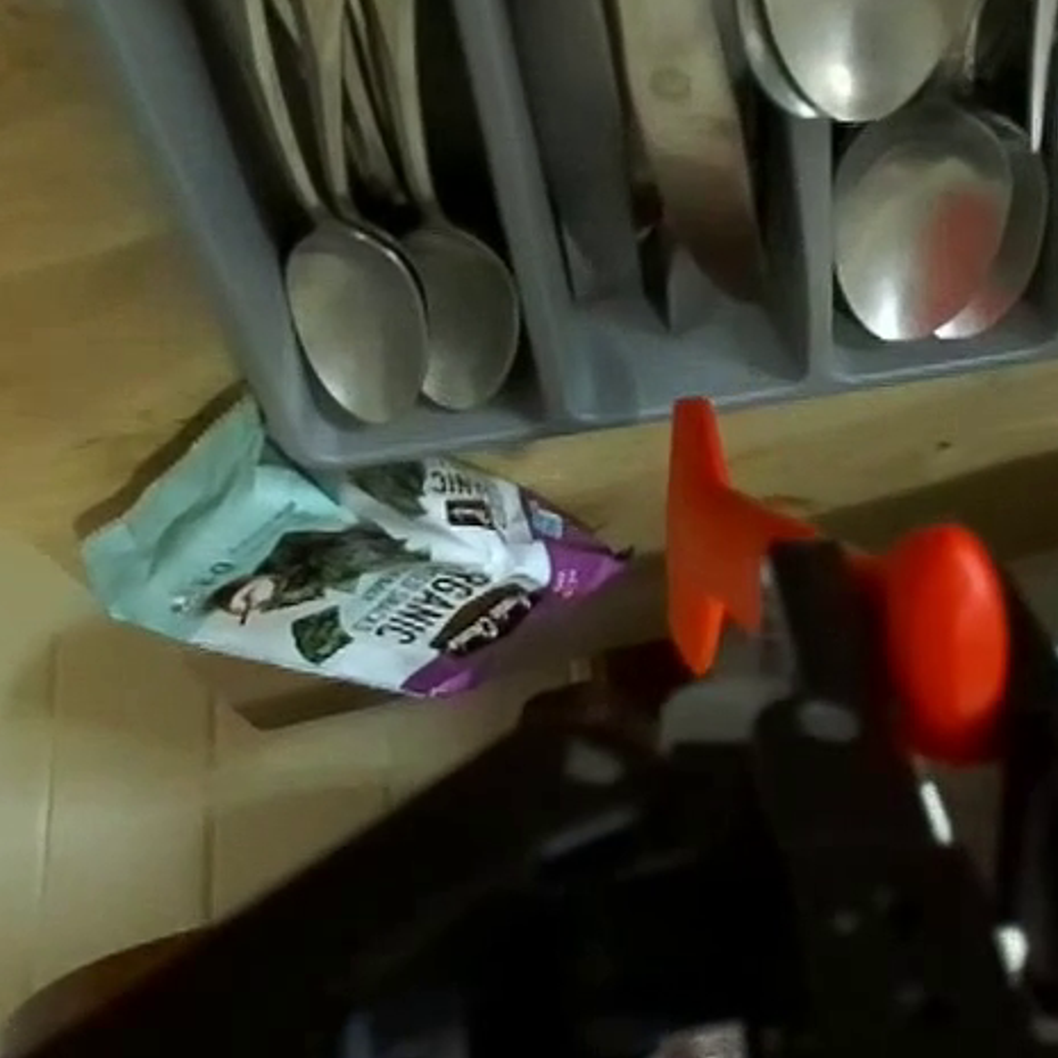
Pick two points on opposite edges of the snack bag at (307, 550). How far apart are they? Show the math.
True size ≈ 13.1 cm
Endpoints: (134, 497), (548, 625)
Size in pixels = √((548 − 134)² + (625 − 497)²) = 433 px
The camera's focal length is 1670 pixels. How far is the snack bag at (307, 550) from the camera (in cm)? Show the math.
Distance from the camera = focal length × true size ÷ size in pixels = 1670 × 13.1 ÷ 433 = 50.5 cm
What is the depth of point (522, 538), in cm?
50.1
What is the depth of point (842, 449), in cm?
52.3
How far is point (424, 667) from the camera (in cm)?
53.7
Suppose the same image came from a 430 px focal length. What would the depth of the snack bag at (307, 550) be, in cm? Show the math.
Distance from the camera = focal length × true size ÷ size in pixels = 430 × 13.1 ÷ 433 = 13.0 cm
